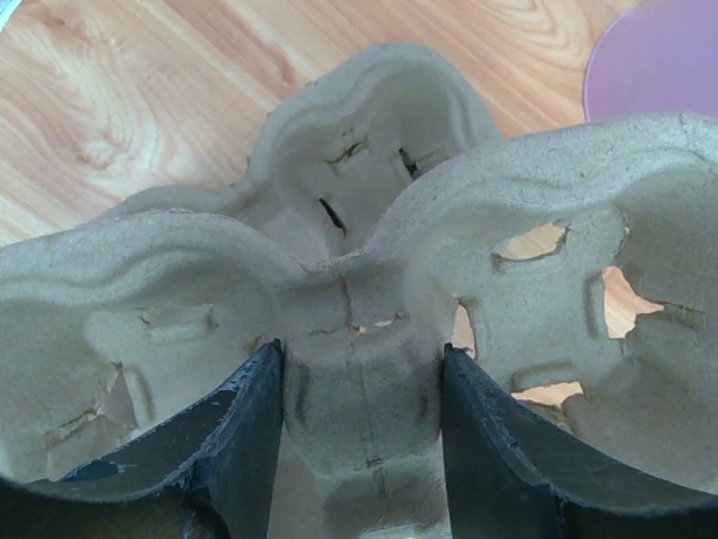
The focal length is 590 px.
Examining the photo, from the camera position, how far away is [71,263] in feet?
0.43

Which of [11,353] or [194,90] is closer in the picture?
[11,353]

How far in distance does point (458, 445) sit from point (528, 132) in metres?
0.26

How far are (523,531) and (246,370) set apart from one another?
6.9 centimetres

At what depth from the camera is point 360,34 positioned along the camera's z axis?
12.26 inches

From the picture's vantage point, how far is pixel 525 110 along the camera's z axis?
0.33 meters

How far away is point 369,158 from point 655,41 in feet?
0.49

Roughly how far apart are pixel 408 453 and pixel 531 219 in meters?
0.06

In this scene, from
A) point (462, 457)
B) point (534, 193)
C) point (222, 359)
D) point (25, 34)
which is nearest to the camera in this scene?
point (462, 457)

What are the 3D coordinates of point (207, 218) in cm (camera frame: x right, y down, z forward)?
(-3.3, -1.1, 13.2)

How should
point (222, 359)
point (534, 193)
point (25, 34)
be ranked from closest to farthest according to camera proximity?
1. point (534, 193)
2. point (222, 359)
3. point (25, 34)

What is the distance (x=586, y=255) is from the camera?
0.15 metres

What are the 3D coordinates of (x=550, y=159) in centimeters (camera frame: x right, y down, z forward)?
(4.0, -2.3, 12.5)

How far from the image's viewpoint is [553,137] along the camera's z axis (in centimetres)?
12.5

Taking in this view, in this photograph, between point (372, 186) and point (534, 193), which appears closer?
point (534, 193)

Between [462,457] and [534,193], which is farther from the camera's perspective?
[534,193]

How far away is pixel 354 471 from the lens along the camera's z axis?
13.6 cm

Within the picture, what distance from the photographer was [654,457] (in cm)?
15.2

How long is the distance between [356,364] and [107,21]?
244 mm

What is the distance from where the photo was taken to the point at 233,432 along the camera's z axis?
0.09 m

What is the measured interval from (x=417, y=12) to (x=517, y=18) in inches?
2.26

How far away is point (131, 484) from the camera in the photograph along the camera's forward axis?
0.217ft

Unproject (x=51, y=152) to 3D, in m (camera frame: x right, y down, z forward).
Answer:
(-0.149, -0.056, 0.289)
